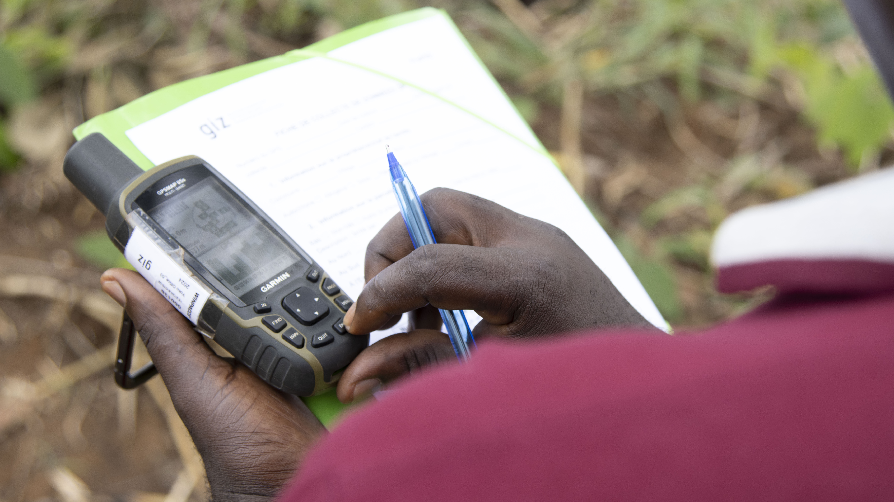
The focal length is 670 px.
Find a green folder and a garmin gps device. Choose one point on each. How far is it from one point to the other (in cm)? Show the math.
Green folder: at (512, 141), depth ≈ 36.9 cm
Garmin gps device: at (219, 268), depth ≈ 29.6 cm
Difference in the image plane ≈ 15.2 cm
Depth difference = 36.9 − 29.6 = 7.3 cm
Distance = √(difference in the image plane² + depth difference²) = √(15.2² + 7.3²) = 16.9 cm
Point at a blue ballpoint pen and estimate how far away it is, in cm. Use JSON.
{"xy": [421, 240], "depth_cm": 27.6}
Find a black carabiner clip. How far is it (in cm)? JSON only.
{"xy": [128, 358], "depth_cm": 32.5}
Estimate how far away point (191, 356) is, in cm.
29.4
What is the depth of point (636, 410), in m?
0.15
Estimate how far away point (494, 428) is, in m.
0.15
